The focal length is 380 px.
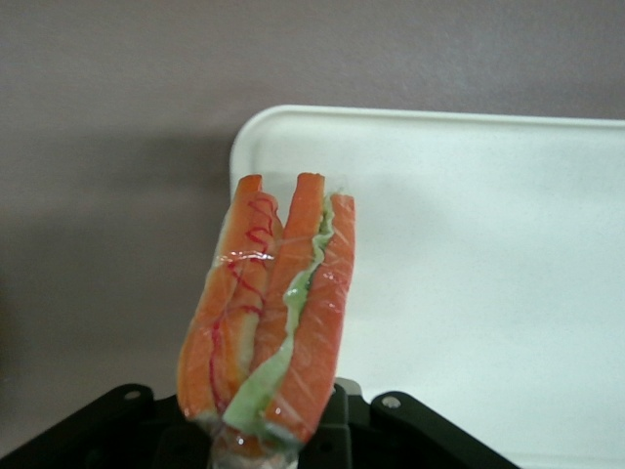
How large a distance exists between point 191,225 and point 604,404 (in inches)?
12.69

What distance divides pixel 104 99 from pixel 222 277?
162 millimetres

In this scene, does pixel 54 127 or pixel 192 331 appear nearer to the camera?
pixel 192 331

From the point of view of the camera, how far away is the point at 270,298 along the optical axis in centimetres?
12.1

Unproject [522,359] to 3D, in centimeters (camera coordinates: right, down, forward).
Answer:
(14.7, 8.5, 26.6)

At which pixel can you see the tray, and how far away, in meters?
[488,245], 0.241 meters

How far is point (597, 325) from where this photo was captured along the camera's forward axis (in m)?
0.258

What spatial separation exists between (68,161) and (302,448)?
0.751 ft

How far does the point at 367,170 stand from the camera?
22.7 centimetres

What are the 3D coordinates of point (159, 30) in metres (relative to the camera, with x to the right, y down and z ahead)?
(-0.086, -0.115, 0.208)

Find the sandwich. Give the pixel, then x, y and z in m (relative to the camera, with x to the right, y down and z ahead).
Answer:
(273, 312), at (-0.013, 0.022, 0.116)

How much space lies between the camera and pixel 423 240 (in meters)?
0.240

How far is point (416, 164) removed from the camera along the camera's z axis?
8.89 inches

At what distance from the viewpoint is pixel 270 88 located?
0.216 m

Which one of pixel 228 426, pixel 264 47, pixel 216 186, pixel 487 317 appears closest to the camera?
pixel 228 426

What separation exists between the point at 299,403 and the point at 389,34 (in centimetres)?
19.5

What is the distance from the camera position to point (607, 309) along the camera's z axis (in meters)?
0.254

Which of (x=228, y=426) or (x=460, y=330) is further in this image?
(x=460, y=330)

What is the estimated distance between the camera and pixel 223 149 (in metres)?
0.227
